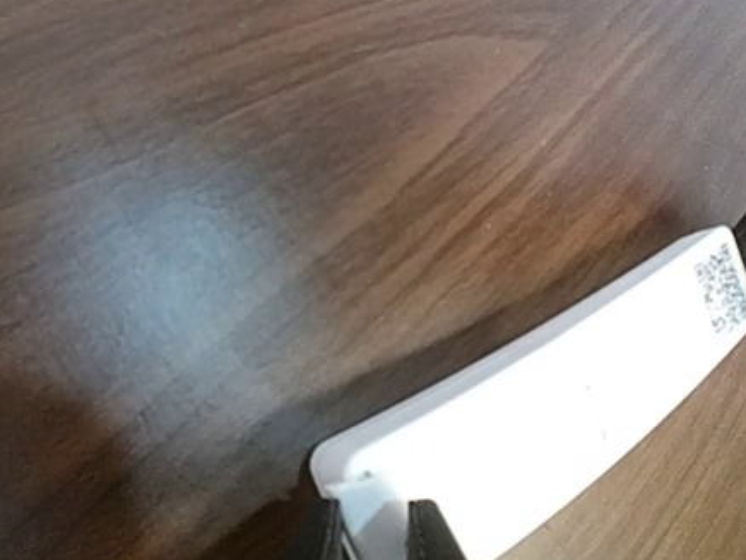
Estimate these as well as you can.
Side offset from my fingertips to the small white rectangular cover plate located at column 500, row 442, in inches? Right 1.0 inches.
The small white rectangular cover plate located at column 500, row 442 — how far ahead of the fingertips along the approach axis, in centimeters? 1.7 centimeters.
